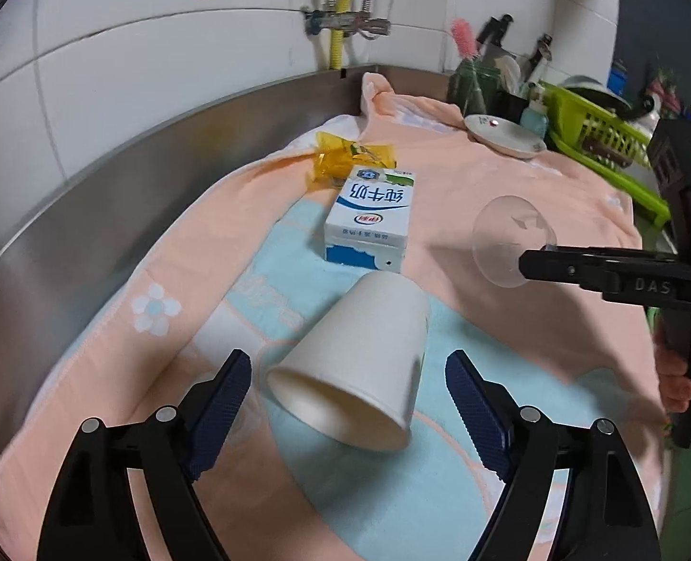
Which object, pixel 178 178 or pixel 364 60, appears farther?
pixel 364 60

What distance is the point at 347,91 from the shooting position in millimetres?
457

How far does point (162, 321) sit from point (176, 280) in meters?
0.036

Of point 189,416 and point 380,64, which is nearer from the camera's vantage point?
point 189,416

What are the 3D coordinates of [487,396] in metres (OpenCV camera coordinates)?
(0.043, 0.036, 0.077)

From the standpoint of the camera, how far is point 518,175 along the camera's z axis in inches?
15.60

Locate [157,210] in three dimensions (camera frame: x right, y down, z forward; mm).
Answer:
(-166, -61, 215)

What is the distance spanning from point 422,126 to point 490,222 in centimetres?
43.0

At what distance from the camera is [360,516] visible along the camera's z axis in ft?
0.389

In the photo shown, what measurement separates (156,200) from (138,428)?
8.41 inches

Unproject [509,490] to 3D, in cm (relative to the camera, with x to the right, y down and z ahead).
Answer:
(3.5, 4.5, 4.4)

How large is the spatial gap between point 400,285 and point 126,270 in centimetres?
22.0

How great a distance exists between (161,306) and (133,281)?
0.037m

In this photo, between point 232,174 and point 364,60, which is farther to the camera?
point 364,60

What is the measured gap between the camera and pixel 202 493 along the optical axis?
0.119 metres

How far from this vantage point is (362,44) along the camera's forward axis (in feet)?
1.581

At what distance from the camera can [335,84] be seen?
416 mm

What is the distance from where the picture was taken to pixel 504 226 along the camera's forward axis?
176 mm

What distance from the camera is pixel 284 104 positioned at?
0.326 meters

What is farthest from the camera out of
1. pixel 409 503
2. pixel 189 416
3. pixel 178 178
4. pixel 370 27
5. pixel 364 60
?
pixel 364 60

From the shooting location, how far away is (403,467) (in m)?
0.139

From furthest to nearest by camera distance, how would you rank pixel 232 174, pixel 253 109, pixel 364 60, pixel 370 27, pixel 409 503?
pixel 364 60
pixel 370 27
pixel 253 109
pixel 232 174
pixel 409 503

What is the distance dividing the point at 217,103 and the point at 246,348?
23.3 cm
